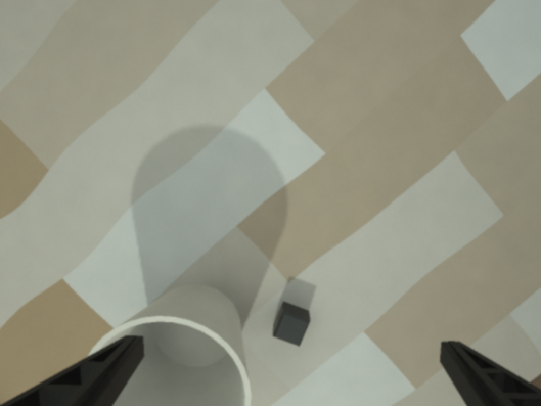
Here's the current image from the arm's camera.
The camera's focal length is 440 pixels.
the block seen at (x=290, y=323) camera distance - 29 centimetres.
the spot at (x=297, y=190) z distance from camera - 29 centimetres.
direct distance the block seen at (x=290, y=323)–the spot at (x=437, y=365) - 12 centimetres.
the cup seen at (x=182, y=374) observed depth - 31 centimetres.
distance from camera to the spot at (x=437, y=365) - 31 centimetres.
